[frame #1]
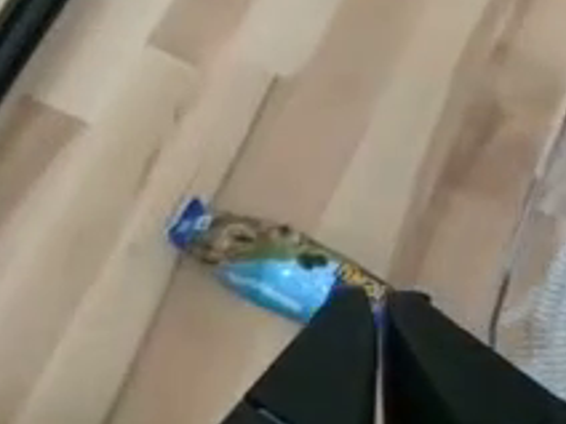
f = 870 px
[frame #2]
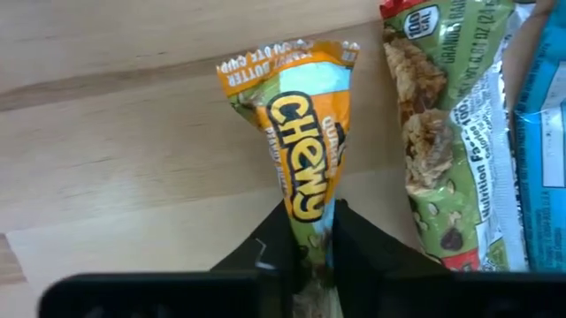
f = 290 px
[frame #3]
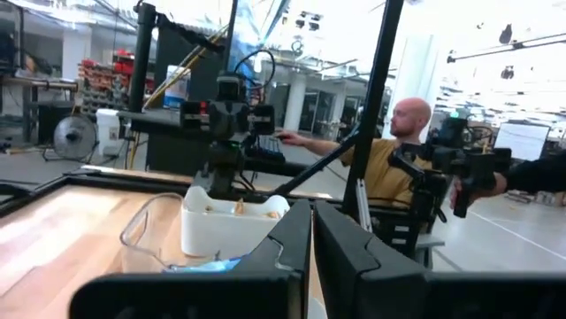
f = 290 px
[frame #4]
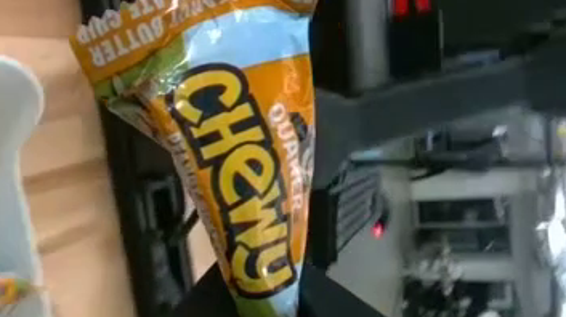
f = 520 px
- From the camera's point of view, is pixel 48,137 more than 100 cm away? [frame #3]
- yes
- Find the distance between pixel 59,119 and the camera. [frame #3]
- The camera is 315 cm from pixel 59,119.
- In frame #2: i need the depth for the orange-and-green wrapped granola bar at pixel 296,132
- Estimated at 7 cm.
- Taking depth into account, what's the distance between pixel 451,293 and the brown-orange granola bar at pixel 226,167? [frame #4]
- About 524 cm.
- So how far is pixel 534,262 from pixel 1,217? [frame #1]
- They're about 27 cm apart.
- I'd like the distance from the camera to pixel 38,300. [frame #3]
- Somewhere near 28 cm.
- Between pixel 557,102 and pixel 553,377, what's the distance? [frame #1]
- I get 15 cm.
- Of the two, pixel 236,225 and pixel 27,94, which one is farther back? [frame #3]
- Pixel 27,94 is more distant.
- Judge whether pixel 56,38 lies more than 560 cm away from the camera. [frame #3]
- no
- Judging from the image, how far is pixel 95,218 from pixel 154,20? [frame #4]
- Somewhere around 33 cm.
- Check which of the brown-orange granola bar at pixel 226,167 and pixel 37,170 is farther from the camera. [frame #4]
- The farther one is pixel 37,170.
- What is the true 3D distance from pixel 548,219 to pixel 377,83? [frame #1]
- I'd say 11 cm.
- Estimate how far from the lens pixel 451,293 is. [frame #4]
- Somewhere near 493 cm.
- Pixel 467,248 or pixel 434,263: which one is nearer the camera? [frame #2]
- Pixel 434,263 is closest.
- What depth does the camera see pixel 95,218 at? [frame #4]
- Around 37 cm.
